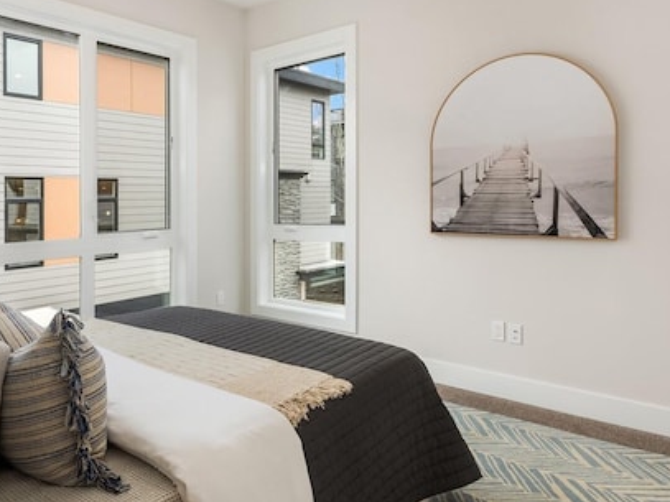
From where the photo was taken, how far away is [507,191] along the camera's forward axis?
10.8 feet

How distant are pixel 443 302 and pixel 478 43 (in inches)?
63.5

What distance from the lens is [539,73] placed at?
124 inches

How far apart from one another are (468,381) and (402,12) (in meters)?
2.43

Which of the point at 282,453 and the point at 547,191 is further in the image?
the point at 547,191

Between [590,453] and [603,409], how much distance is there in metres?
0.49

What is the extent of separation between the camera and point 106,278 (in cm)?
364

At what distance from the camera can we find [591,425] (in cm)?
307

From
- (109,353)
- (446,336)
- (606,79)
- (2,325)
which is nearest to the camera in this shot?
(2,325)

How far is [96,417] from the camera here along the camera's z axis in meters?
1.18

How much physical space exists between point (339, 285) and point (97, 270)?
1.74 m

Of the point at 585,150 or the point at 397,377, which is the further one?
the point at 585,150

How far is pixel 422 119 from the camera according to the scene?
11.8 ft

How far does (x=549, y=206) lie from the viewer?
3166 mm

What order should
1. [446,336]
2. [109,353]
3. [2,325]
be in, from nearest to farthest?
[2,325]
[109,353]
[446,336]

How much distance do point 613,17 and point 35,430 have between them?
10.6ft

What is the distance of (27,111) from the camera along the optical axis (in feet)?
10.2

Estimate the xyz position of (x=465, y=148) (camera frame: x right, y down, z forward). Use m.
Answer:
(0.78, -0.63, 3.41)

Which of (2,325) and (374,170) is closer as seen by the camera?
(2,325)

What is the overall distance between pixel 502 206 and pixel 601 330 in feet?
2.75

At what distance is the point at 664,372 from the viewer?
2.99 metres

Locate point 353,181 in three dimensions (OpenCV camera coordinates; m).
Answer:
(0.12, -0.50, 3.88)

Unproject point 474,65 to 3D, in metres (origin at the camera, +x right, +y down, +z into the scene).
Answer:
(0.84, -1.14, 3.38)
